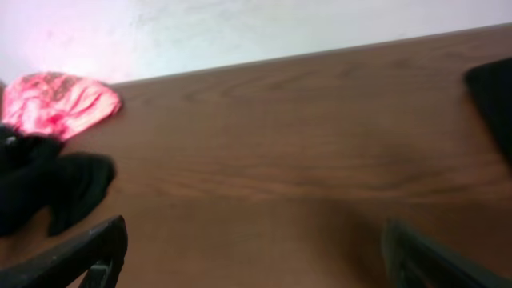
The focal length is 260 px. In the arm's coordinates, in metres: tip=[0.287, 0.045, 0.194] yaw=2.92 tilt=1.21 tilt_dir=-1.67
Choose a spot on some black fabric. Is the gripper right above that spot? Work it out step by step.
Black fabric: pixel (488, 79)
Spot straight below the gripper: below the picture
Error right in the picture ≈ 0.254 m
Error up in the picture ≈ 0.245 m
Picture right, in the arm's axes = (cos(yaw), sin(yaw)) = (cos(2.92), sin(2.92)) = (-0.976, 0.220)
Picture up, in the arm's axes = (-sin(yaw), cos(yaw)) = (-0.220, -0.976)
Move = error right * picture right + error up * picture up = 0.254 * (-0.976, 0.220) + 0.245 * (-0.220, -0.976) = (-0.302, -0.183) m
New position = tip + move = (0.287, 0.045) + (-0.302, -0.183) = (-0.015, -0.138) m
Length of the move = sqrt((-0.302)^2 + (-0.183)^2) = 0.353 m
Lined up (within 0.02 m)? 0.353 >= 0.02, so no
